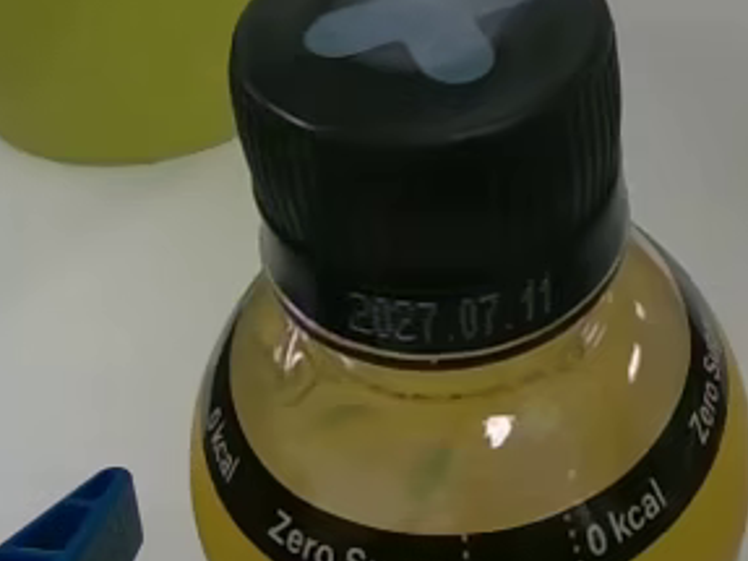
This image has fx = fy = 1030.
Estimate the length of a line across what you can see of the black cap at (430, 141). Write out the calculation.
Physical size ≈ 2.8 cm
Endpoints: (249, 161), (619, 122)
Apparent size = sqrt((619 - 249)^2 + (161 - 122)^2) = 372 px
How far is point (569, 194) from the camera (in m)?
0.076
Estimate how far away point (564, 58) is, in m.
0.073
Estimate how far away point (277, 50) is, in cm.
7.5
